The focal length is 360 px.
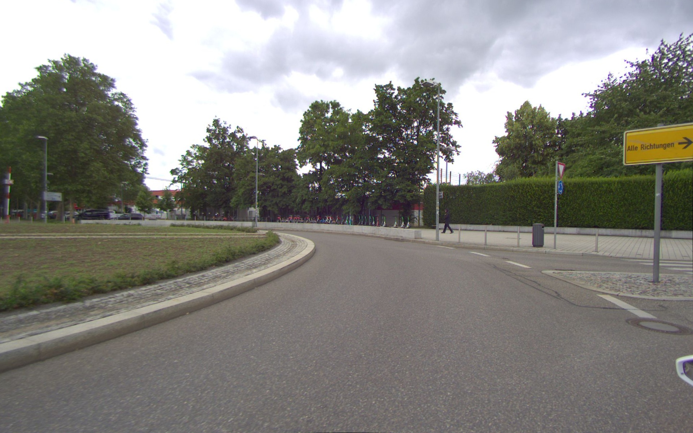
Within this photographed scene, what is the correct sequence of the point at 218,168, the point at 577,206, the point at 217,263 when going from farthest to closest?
1. the point at 218,168
2. the point at 577,206
3. the point at 217,263

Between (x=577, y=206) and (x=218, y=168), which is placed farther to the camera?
(x=218, y=168)

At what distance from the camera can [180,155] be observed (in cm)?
6280

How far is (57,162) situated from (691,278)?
185 ft

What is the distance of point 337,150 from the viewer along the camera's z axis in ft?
128

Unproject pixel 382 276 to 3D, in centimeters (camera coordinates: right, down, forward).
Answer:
(75, 124, 798)

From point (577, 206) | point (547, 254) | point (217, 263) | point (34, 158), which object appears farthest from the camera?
point (34, 158)

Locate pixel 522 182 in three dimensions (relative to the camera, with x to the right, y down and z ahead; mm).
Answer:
(13543, -2771, 27757)

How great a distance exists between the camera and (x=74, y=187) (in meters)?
45.3

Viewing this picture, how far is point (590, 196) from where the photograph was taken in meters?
25.0

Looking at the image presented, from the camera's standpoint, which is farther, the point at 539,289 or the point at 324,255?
the point at 324,255

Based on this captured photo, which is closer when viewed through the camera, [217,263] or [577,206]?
[217,263]

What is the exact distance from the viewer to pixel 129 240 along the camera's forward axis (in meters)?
10.7

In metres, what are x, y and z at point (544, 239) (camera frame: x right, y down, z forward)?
(10.12, 1.03, 18.46)

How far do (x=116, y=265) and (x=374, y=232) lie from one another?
1807cm

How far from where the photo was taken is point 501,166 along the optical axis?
131 feet

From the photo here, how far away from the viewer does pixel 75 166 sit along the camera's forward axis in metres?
45.0

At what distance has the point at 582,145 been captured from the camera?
33.4 meters

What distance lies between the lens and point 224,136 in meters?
57.9

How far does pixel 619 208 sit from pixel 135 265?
1109 inches

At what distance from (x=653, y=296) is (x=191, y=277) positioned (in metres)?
8.73

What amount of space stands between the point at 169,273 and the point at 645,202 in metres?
28.2

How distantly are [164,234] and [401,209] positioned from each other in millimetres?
27885
